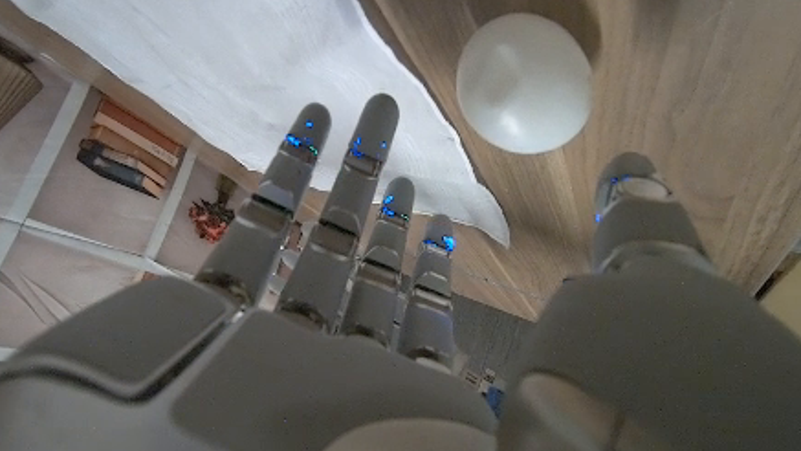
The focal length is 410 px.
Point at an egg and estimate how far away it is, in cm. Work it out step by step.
Position in the image: (523, 83)
Edges: (457, 83), (591, 83)
Apparent size = 591 − 457 = 134 px
True size ≈ 4.4 cm
Depth = focal length × true size ÷ apparent size = 410 × 4.4 ÷ 134 = 13.5 cm
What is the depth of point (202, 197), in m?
0.70
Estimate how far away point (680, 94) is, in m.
0.16
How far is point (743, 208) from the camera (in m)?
0.20
